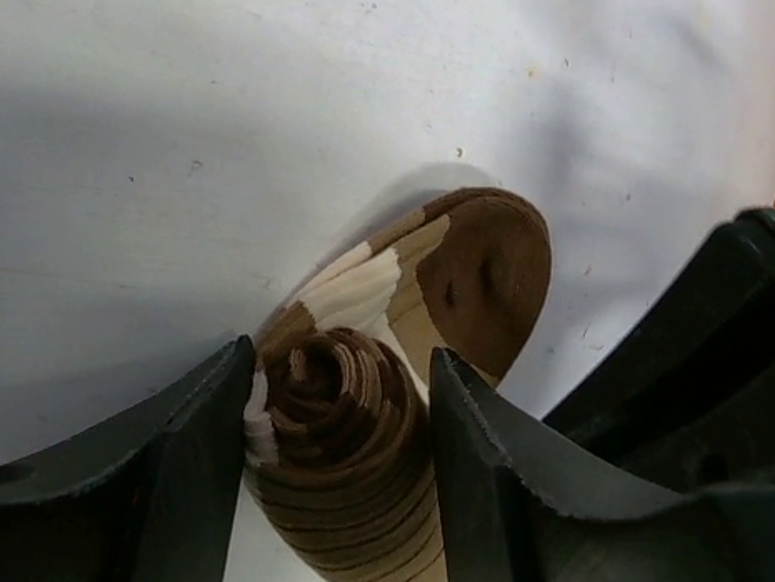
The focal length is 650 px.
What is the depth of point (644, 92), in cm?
27.0
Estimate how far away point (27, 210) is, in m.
0.112
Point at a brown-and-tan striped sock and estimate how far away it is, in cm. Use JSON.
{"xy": [454, 277], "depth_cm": 18.5}
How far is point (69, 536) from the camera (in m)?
0.061
